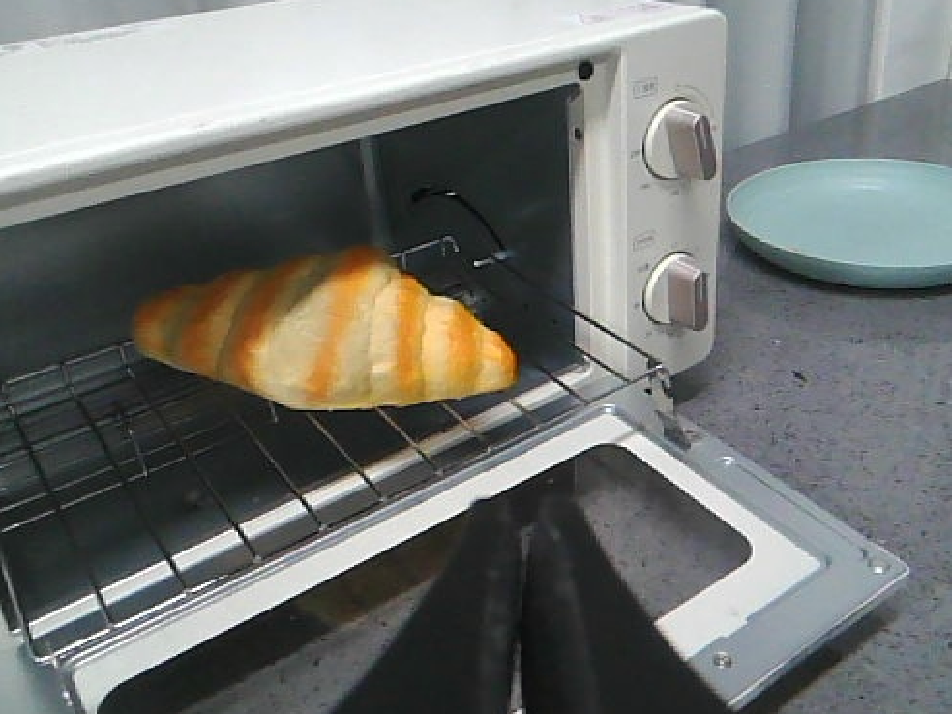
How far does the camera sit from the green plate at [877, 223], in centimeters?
68.5 centimeters from the camera.
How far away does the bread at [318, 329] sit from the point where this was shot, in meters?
Roughly 0.368 meters.
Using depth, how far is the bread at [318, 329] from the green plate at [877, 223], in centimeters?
~46.4 centimeters
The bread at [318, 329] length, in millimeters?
I'd say 148 millimeters.
